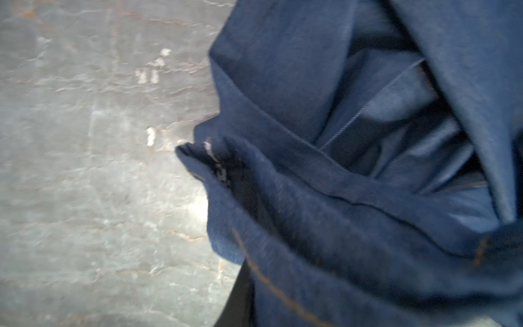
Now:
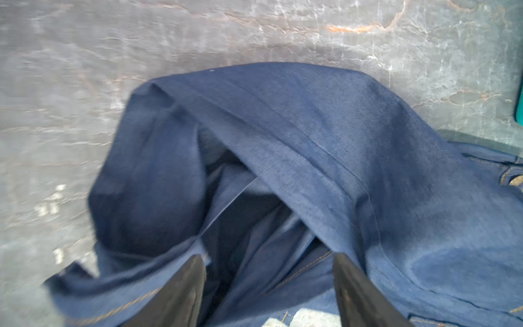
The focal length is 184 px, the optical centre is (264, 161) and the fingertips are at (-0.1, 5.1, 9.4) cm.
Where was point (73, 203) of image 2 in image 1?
[176, 75]
